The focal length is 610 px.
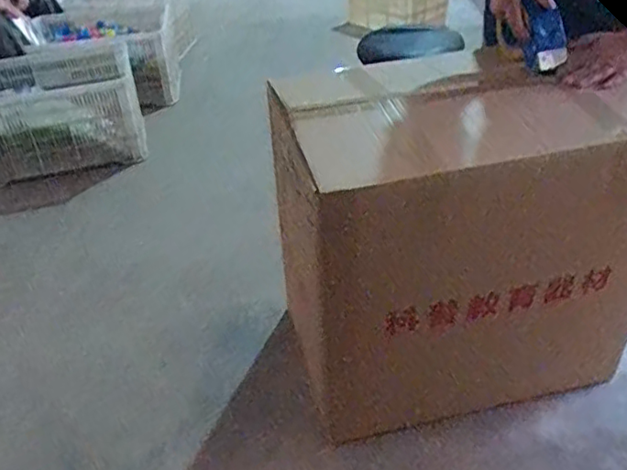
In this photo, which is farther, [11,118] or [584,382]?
[11,118]

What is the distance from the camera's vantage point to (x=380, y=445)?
4.002 feet

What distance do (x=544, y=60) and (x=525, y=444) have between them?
73.5 cm

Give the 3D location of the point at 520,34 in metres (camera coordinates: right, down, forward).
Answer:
(0.379, -0.369, 1.131)

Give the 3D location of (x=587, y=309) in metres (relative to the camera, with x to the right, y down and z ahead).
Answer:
(0.503, 0.137, 1.141)

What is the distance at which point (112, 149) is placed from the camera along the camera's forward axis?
234.4 cm

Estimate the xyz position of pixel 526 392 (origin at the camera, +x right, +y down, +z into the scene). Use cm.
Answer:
(42.8, 31.7, 124.2)

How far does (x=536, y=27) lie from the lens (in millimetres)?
1120

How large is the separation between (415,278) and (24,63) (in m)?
2.086

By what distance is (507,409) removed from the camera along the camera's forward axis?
1.254m

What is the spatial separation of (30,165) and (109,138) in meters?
0.314

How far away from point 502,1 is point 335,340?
72.1 centimetres

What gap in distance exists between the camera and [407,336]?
111.6 centimetres

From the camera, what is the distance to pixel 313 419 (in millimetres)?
1251

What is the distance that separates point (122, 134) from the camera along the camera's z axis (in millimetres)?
2355

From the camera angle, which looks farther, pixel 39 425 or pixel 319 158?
pixel 39 425

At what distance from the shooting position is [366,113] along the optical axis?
3.356 feet

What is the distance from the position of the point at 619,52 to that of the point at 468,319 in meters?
0.535

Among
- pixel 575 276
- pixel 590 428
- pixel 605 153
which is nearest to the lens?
pixel 605 153

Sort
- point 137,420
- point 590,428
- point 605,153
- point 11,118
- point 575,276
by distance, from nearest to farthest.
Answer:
point 605,153, point 575,276, point 590,428, point 137,420, point 11,118

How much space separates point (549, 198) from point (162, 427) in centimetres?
93.3

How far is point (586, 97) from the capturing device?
1.075m

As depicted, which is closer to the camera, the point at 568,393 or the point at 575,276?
the point at 575,276
